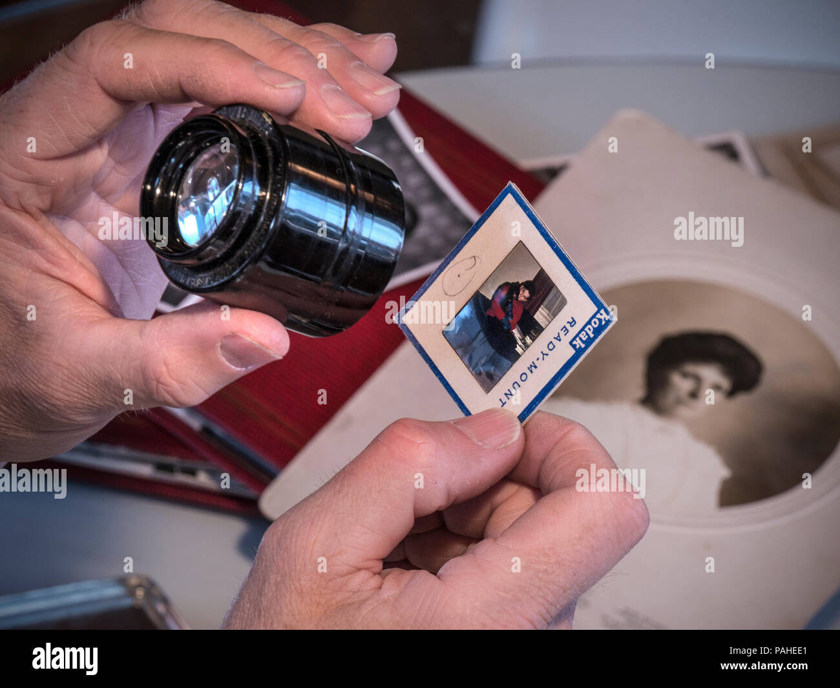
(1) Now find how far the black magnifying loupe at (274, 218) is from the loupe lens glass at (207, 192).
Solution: Approximately 34 mm.
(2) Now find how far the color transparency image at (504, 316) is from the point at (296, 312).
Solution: Approximately 60 mm.
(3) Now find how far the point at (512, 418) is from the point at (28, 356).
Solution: Approximately 148 mm.
